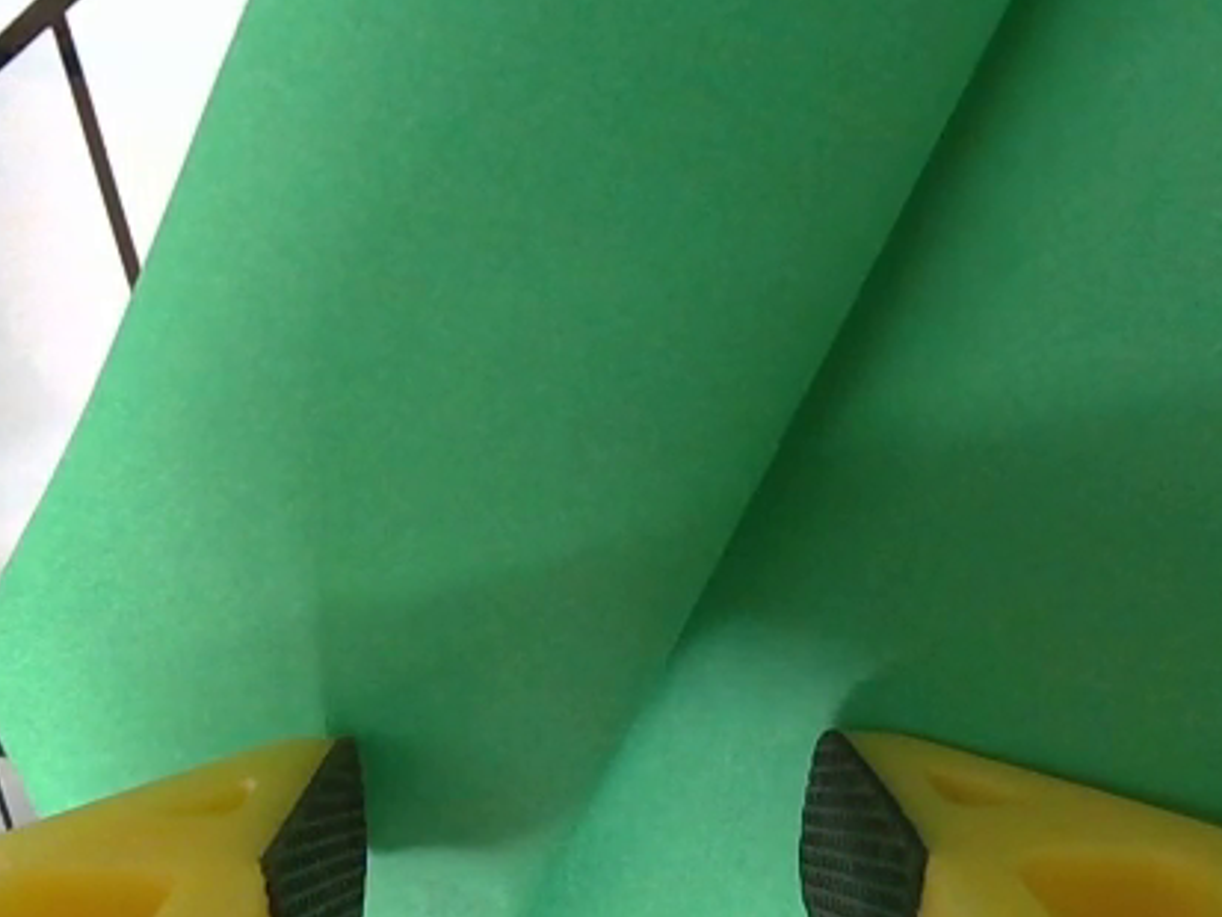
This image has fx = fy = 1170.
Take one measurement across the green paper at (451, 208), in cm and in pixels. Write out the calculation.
True size ~ 4.8 cm
Opposite edges: (217, 87), (803, 389)
Apparent size = sqrt((803 - 217)**2 + (389 - 87)**2) = 659 px
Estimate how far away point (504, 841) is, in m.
0.096
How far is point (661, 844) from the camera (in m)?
0.106
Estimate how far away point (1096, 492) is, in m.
0.075
